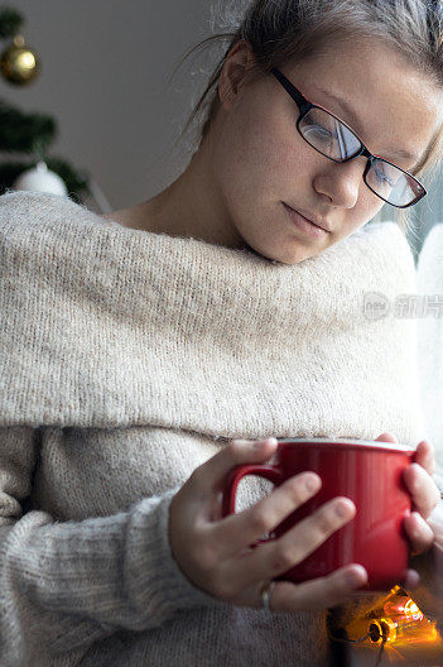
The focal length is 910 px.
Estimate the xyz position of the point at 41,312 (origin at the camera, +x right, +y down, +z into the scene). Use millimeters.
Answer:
(-159, -18, 799)

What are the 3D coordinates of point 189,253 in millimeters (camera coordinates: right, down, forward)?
(-29, -73, 819)

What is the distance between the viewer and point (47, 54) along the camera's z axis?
246 centimetres

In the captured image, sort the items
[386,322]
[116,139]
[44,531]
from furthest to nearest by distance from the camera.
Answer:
[116,139], [386,322], [44,531]

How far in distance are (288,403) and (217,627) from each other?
0.20 meters

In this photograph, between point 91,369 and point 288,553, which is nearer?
point 288,553

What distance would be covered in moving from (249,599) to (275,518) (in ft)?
0.25

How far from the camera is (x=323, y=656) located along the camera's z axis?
2.51 ft

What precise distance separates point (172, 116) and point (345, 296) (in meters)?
1.67

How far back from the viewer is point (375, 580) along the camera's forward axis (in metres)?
0.60

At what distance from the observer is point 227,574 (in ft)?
1.91

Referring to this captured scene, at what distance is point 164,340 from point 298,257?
0.15 metres

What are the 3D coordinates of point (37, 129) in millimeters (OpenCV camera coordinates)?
(-389, -431, 1907)

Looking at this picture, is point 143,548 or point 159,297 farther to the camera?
point 159,297

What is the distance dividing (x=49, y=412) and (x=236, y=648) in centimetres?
24

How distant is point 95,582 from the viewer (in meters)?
0.67

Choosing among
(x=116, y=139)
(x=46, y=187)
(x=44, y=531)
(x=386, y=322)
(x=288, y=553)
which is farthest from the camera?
(x=116, y=139)

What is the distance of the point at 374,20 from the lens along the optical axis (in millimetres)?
807

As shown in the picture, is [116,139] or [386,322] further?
[116,139]

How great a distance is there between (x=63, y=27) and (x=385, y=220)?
1.58m

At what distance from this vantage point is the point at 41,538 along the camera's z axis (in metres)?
0.71

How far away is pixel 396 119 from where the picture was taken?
2.54 feet

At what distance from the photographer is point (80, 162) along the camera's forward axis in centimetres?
246
